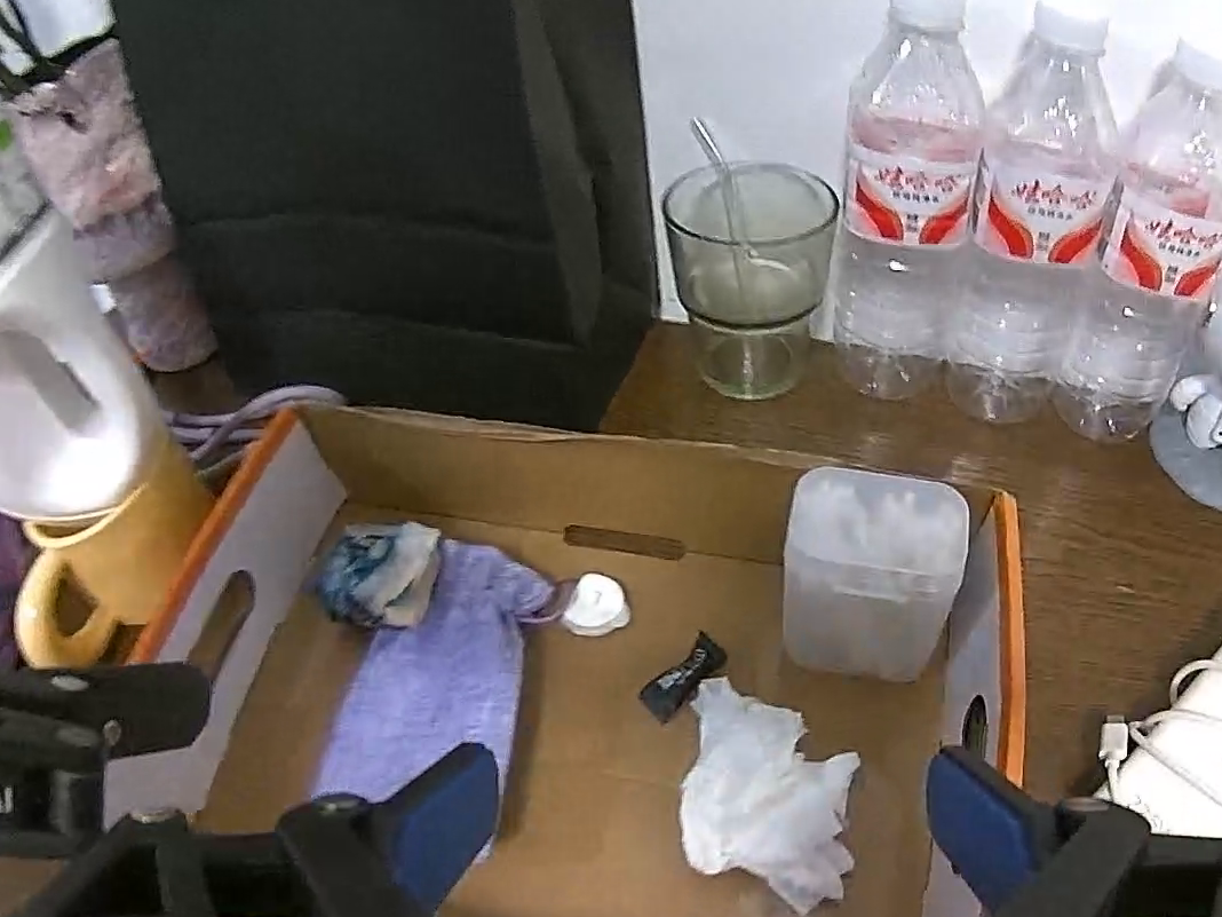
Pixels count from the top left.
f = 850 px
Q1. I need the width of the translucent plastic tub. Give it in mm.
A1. 63

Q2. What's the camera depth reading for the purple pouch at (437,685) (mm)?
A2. 332

